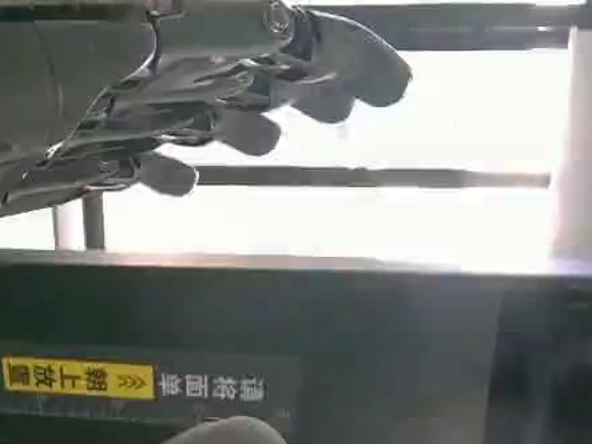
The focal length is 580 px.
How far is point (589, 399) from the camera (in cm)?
29.2
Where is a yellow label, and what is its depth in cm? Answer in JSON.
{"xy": [34, 375], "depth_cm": 32.5}
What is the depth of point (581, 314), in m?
0.28
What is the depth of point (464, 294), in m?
0.28
